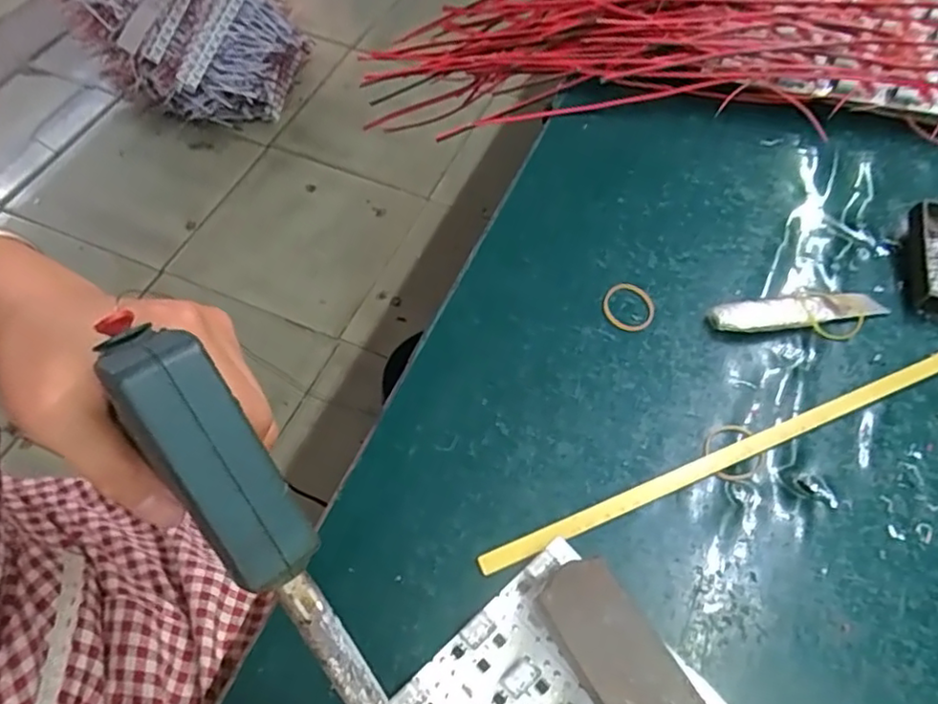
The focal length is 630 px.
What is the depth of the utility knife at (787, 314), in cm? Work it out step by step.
Opposite edges: (708, 323), (879, 302)
Physical size across the line of sight ≈ 9.9 cm
Size in the image = √((879 − 708)² + (323 − 302)²) = 172 px
Depth = focal length × physical size ÷ size in the image = 630 × 9.9 ÷ 172 = 36.3 cm
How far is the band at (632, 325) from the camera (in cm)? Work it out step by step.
Opposite edges: (601, 307), (655, 307)
Physical size across the line of sight ≈ 3.1 cm
Size in the image = 655 − 601 = 54 px
Depth = focal length × physical size ÷ size in the image = 630 × 3.1 ÷ 54 = 36.2 cm
